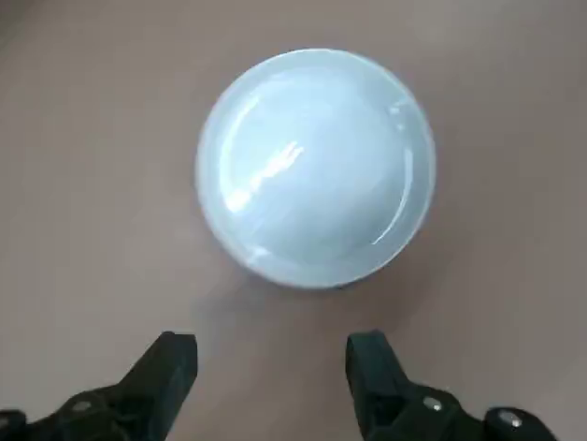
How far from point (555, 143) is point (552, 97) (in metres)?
0.038

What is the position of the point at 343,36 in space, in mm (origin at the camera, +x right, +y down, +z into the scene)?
(41, -149, 294)

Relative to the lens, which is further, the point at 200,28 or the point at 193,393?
the point at 193,393

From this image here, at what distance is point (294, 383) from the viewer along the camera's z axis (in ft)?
1.043

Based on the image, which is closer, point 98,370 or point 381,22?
point 381,22

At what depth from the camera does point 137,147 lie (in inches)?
11.83

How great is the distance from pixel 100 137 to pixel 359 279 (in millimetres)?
247

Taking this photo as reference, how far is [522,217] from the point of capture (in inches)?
12.09

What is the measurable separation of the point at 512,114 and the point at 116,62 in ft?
1.082

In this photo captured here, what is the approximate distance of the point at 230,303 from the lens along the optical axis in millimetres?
312

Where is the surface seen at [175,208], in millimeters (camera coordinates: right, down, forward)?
(-99, -10, 305)

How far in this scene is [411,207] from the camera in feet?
0.977

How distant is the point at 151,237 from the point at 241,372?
0.141 metres

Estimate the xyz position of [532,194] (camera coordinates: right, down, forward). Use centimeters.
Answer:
(20.5, -2.2, 30.5)

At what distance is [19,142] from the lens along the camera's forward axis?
0.299 metres

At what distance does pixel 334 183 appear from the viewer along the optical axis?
30.1 centimetres

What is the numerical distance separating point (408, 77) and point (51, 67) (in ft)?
0.952

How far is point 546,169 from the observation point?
0.304m

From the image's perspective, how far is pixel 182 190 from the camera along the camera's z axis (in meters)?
0.303

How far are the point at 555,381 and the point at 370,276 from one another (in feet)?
0.646

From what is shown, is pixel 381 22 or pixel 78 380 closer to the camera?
pixel 381 22
